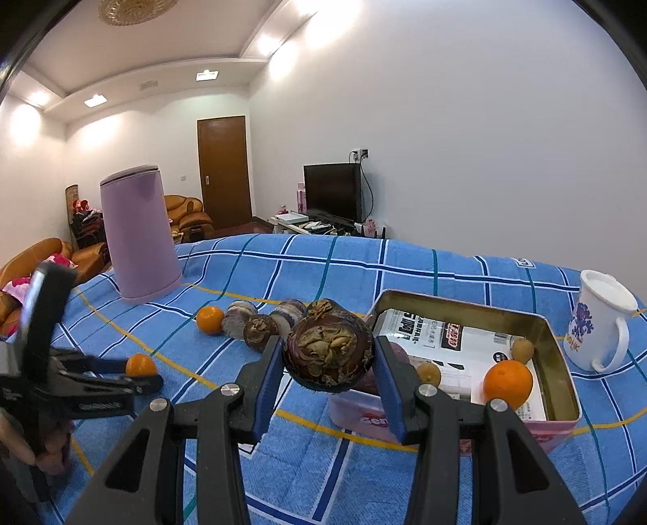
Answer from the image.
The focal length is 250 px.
[request] is the brown taro root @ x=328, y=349 left or right of the tall lilac cylindrical container @ x=138, y=232 in this picture?
[reply] right
[request] Compared with the tall lilac cylindrical container @ x=138, y=232, is the pink tin box @ x=356, y=410 on the right or the left in the picture?
[reply] right
[request] can you tell me if the tall lilac cylindrical container @ x=138, y=232 is down or up from the brown taro root in the picture?
[reply] up
[request] From the pink tin box @ x=356, y=410, which vertical direction in the image leads to the tall lilac cylindrical container @ x=138, y=232? Say up or down.
[reply] up
[request] Which way, closer to the camera or farther from it, must the brown taro root be carried to arrive at the pink tin box @ x=356, y=410?
[reply] farther
[request] depth relative to the camera, the tall lilac cylindrical container @ x=138, y=232 vs the brown taro root: farther or closer?
[reply] farther
